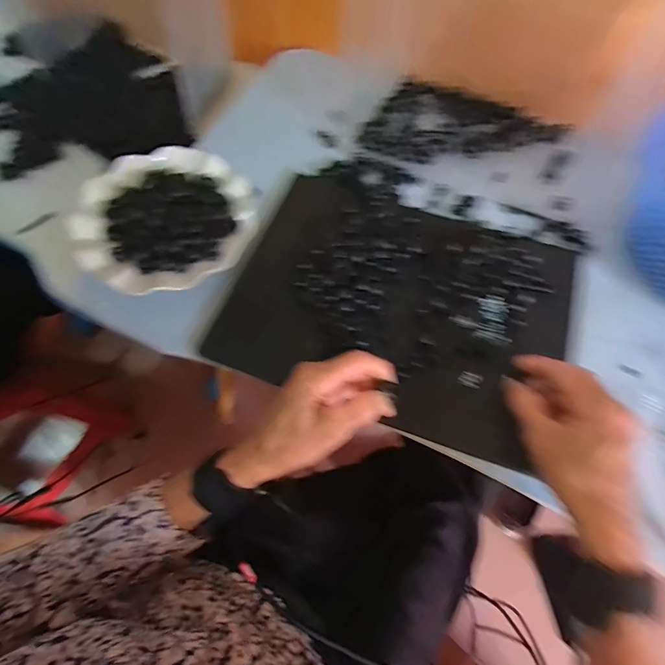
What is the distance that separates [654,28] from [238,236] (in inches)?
18.97

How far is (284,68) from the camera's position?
49.0cm

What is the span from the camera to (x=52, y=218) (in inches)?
19.27

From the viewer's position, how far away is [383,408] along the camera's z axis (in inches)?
12.32

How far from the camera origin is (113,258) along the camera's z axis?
0.387m

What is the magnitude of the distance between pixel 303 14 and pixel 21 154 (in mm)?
447

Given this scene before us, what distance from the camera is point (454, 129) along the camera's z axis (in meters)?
0.482

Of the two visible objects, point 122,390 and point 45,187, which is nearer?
point 45,187

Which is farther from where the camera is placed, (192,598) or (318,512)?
(318,512)

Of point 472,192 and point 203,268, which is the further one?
point 472,192

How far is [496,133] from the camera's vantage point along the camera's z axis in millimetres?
478

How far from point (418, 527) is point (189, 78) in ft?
2.163

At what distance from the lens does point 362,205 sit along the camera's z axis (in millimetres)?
435

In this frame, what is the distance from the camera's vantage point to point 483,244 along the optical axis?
1.347 ft

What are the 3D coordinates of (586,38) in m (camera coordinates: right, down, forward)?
(0.280, -0.325, 0.426)

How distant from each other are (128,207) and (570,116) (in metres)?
0.524

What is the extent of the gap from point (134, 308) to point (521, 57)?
1.757 ft

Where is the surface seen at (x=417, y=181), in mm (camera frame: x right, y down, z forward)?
(104, -184, 470)

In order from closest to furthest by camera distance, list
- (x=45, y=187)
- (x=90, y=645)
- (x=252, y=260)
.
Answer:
1. (x=90, y=645)
2. (x=252, y=260)
3. (x=45, y=187)

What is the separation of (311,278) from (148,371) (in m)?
0.671

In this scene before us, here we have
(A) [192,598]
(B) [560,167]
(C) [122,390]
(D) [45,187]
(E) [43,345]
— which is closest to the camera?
(A) [192,598]

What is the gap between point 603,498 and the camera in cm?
25.2

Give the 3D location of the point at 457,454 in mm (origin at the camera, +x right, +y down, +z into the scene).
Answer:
(110, 108, 340)
